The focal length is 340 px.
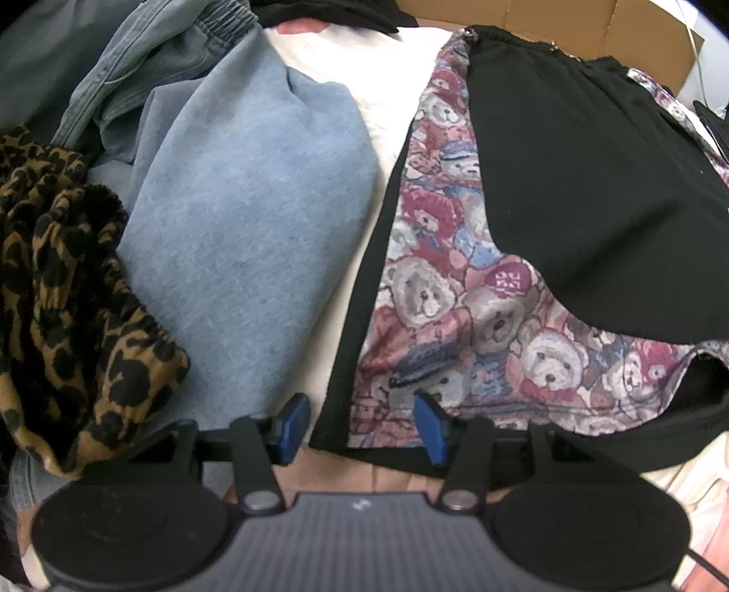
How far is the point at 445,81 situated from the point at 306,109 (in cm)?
13.9

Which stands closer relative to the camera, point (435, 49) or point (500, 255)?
point (500, 255)

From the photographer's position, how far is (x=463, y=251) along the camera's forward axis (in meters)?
0.187

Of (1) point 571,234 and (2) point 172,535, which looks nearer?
(2) point 172,535

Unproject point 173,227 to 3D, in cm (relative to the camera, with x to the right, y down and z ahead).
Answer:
(-10.1, -5.0, 15.7)

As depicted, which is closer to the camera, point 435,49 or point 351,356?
point 351,356

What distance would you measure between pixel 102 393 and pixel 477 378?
180 millimetres

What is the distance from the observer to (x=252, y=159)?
0.608 ft

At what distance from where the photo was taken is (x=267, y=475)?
66mm

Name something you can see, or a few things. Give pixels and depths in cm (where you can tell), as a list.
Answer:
- light blue sweatshirt (246,218): 16.7 cm
- cream sheet (396,91): 25.8 cm
- cardboard box (569,22)
- black garment (569,181): 20.5 cm

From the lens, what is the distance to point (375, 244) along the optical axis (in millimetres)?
187

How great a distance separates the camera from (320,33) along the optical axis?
26.9cm

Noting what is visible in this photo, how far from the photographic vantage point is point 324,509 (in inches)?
2.27

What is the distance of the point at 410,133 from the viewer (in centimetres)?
22.5

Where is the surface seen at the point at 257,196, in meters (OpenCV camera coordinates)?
(-0.058, -0.069, 0.172)

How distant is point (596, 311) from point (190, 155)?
274 mm

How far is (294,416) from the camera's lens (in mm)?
107

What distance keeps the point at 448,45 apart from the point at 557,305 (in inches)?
12.29
